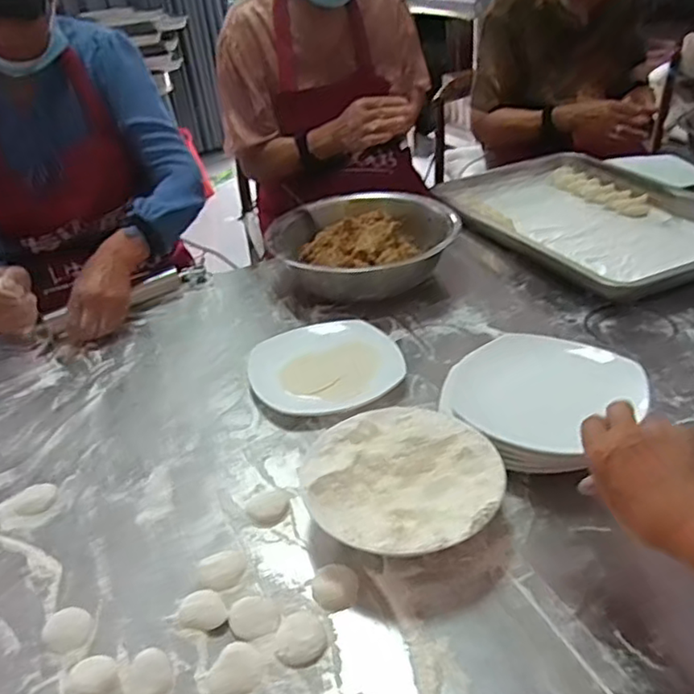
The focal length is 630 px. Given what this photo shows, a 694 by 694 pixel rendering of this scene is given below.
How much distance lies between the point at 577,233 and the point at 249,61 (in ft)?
2.18

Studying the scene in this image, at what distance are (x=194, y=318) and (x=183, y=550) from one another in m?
0.43

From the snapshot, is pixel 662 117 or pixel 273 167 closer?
pixel 273 167

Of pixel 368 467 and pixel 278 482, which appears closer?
pixel 368 467

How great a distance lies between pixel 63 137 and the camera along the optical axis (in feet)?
3.27

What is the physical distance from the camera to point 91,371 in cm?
82.5

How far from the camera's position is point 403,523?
1.692 feet

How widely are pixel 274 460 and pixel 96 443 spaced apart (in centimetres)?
20.6

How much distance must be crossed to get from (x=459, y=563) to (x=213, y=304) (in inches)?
22.13

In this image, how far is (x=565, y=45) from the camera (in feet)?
4.74

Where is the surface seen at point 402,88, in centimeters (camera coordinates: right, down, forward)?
(9.7, -44.9, 110.2)

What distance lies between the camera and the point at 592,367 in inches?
25.78

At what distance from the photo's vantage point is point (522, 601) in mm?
501

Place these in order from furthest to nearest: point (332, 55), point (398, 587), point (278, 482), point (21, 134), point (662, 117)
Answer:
point (662, 117)
point (332, 55)
point (21, 134)
point (278, 482)
point (398, 587)

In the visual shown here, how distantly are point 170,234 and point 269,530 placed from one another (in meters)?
0.55

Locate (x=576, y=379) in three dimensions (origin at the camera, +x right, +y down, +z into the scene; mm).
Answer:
(237, 34, 655)

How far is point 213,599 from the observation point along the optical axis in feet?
1.67

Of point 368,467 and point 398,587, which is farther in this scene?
point 368,467

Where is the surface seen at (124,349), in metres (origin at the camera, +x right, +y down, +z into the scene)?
(-0.304, 0.003, 0.866)

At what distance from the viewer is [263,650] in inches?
18.70

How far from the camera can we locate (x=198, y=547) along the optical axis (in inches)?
22.47

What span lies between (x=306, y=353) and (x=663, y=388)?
409mm

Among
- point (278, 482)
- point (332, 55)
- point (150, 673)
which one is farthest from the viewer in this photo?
point (332, 55)
